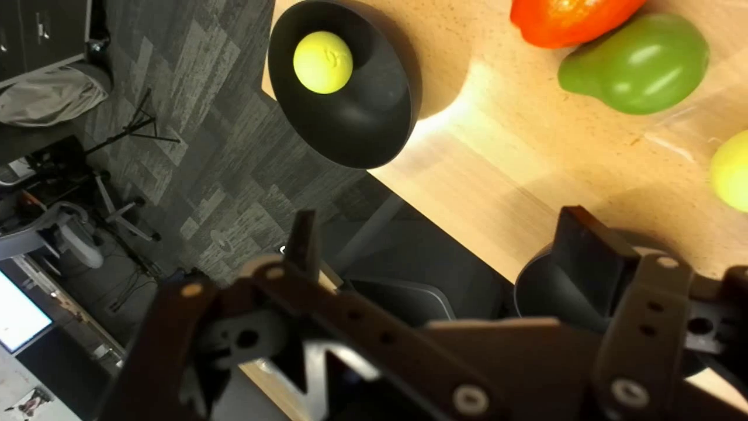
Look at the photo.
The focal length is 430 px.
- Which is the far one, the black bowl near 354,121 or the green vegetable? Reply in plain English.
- The black bowl, it's more distant.
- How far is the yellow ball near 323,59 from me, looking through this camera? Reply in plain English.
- Approximately 41.7 centimetres.
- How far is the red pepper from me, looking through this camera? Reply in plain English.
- It's 28.4 centimetres away.
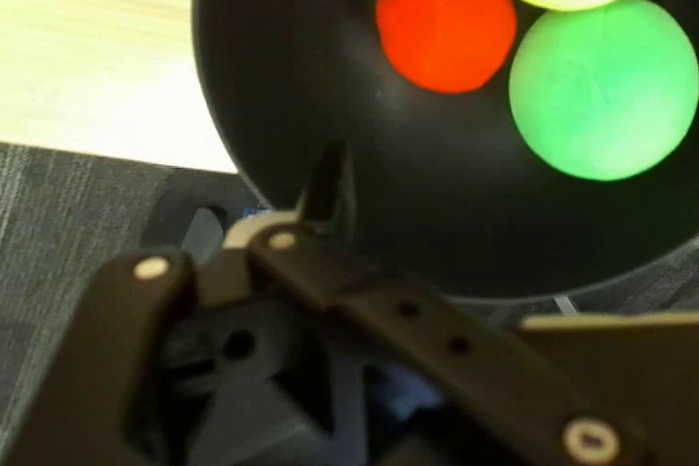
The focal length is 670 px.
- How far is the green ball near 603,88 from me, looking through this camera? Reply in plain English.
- Approximately 19.2 centimetres.
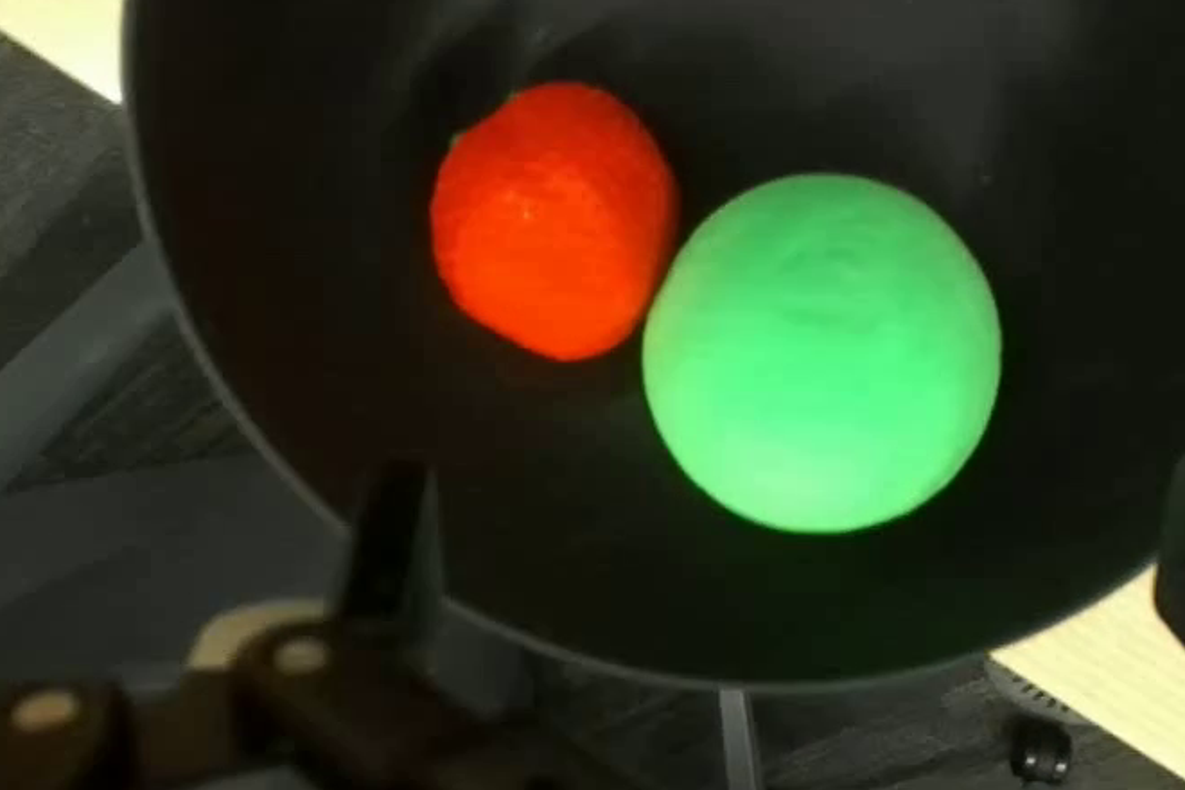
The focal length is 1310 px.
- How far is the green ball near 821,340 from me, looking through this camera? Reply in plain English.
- Approximately 18.8 centimetres.
